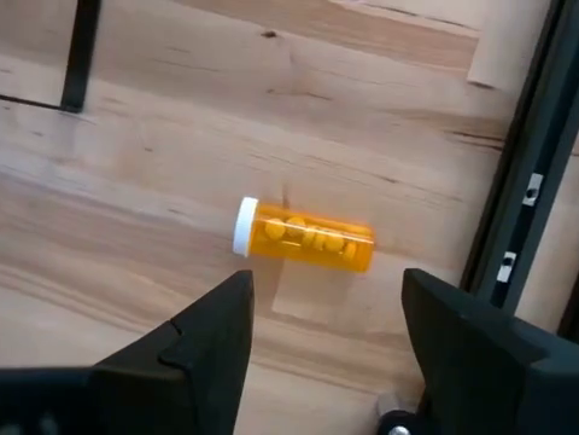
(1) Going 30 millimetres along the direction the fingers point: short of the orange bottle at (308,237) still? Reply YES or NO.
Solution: YES
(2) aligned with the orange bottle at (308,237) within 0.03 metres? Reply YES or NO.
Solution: YES
